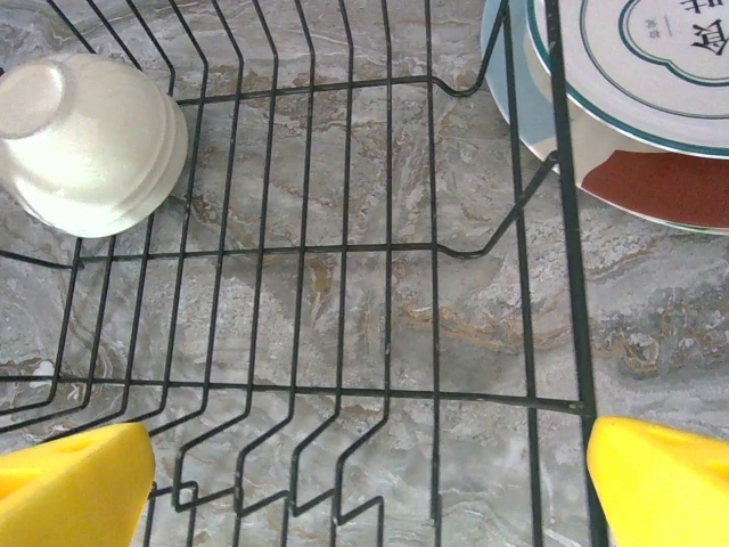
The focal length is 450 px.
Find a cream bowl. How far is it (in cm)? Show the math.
Position in the image: (95, 141)
Edges: (93, 55), (93, 237)
Size in pixels = 237 − 55 = 182 px
Real size ≈ 10.3 cm
Depth = focal length × real size ÷ size in pixels = 450 × 10.3 ÷ 182 = 25.5 cm
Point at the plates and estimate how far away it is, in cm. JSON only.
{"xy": [648, 90], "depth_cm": 24.4}
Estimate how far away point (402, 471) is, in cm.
24.4
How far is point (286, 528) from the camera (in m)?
0.246
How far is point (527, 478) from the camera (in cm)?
23.3
